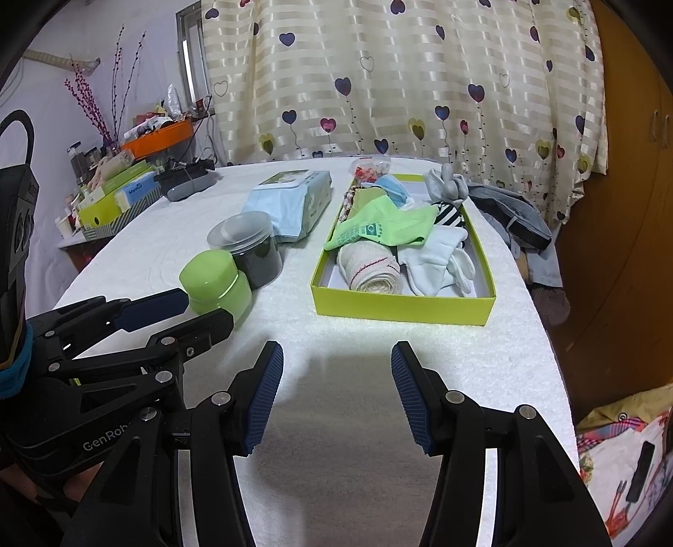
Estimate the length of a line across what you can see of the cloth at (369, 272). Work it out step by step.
Real span ≈ 4.3 cm
Opposite edges: (369, 240), (369, 292)
Apparent span = 292 − 240 = 52 px
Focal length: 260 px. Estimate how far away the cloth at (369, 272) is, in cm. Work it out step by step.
Distance from the camera = focal length × real span / apparent span = 260 × 4.3 / 52 = 21.5 cm
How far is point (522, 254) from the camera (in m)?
0.548
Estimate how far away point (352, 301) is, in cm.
20.5
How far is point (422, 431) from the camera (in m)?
0.071
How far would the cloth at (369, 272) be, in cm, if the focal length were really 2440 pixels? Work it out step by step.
Distance from the camera = focal length × real span / apparent span = 2440 × 4.3 / 52 = 201.8 cm
